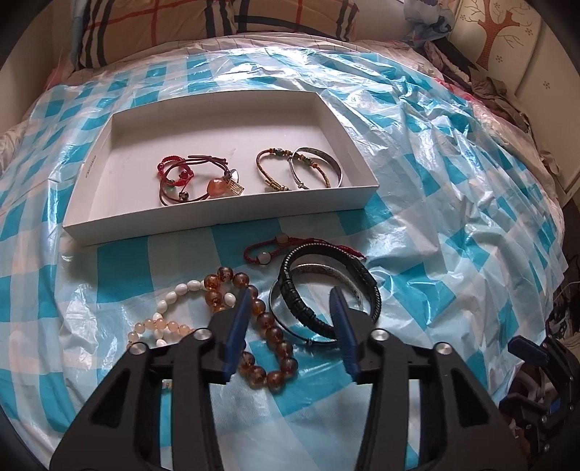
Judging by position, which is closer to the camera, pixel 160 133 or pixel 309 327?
pixel 309 327

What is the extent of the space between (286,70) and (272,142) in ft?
0.944

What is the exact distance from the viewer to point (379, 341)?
7.1 cm

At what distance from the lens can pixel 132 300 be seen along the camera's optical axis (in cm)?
13.2

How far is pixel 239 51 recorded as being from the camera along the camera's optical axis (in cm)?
46.4

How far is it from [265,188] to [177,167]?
0.313 ft

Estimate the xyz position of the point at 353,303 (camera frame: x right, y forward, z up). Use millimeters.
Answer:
(49, 157, -50)

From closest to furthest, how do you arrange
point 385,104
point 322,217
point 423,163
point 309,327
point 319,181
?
point 309,327 → point 322,217 → point 319,181 → point 423,163 → point 385,104

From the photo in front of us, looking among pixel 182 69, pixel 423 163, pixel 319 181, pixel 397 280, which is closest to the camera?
pixel 397 280

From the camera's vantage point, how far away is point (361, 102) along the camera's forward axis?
0.315m

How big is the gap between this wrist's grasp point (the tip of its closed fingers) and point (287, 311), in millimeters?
25

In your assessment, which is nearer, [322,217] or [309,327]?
[309,327]

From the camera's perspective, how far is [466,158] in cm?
28.7

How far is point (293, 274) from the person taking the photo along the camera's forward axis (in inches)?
6.53

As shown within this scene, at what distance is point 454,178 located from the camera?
0.254m

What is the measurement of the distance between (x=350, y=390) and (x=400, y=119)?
0.341 metres

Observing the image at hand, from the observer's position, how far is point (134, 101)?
28.5 cm

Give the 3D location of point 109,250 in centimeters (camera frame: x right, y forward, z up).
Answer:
(-15.4, 14.7, -1.2)

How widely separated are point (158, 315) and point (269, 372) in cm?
8.4

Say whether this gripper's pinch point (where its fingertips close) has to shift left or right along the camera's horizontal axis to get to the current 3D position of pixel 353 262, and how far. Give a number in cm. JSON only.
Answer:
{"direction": "right", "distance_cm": 5.1}

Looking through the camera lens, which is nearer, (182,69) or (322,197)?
(322,197)

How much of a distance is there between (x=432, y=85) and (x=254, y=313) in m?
0.706

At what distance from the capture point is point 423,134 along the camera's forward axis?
28.6 cm

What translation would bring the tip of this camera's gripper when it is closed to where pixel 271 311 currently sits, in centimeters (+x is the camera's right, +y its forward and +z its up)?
(-1.1, 1.6, -1.7)

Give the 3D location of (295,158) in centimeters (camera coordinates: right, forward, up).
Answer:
(0.8, 23.0, 8.3)

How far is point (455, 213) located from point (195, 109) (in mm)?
350

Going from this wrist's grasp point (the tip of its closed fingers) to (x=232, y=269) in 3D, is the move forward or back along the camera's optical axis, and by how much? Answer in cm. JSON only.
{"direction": "forward", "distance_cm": 2.9}
